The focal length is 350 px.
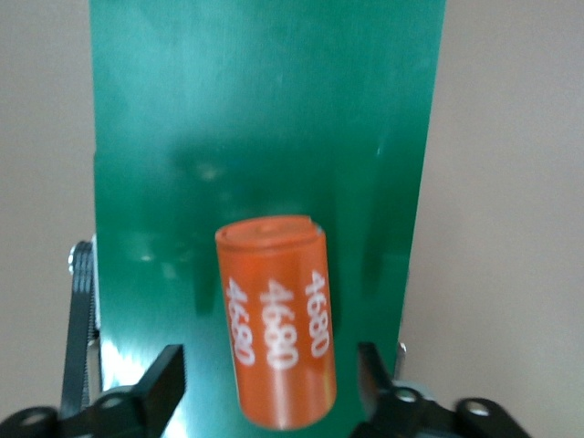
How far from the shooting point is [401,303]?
0.18m

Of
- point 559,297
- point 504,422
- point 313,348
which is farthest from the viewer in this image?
point 559,297

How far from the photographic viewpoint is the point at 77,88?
20.9 cm

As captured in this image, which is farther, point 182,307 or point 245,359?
point 182,307

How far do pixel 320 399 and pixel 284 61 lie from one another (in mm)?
142

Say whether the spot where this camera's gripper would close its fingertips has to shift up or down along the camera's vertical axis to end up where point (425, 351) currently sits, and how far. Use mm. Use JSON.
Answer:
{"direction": "down", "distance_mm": 36}

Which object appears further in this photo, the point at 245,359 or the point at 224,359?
the point at 224,359

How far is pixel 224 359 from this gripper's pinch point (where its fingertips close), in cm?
2.9

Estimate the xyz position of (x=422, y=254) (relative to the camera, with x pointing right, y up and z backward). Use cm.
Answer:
(9.2, -2.2, -25.3)

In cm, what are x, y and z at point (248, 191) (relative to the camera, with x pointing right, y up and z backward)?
(-2.1, 1.4, -16.1)

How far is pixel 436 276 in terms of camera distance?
258 mm

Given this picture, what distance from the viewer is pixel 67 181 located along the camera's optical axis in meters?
0.22

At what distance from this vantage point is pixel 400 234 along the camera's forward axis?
169mm

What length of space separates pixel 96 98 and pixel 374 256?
14.2 cm

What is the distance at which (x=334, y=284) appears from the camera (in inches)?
6.78

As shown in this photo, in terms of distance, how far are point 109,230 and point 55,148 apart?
9.7 cm

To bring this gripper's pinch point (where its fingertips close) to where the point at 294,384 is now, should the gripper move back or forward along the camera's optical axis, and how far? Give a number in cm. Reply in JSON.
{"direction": "back", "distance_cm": 2.7}

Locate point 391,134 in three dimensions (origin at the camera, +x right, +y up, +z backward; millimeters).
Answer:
(43, 40, -159)

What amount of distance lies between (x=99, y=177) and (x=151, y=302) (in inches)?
2.43

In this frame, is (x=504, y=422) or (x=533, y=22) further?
(x=533, y=22)

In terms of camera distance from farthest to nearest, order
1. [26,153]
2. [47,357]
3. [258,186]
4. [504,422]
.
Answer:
1. [47,357]
2. [26,153]
3. [258,186]
4. [504,422]

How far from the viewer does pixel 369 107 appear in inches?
6.16

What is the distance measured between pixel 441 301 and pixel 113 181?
0.756 ft

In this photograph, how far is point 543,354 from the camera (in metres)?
0.28

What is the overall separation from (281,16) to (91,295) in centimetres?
17.1

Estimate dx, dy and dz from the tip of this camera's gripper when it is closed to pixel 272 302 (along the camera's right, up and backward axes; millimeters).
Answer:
(2, 33, 34)

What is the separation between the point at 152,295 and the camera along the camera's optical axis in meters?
0.17
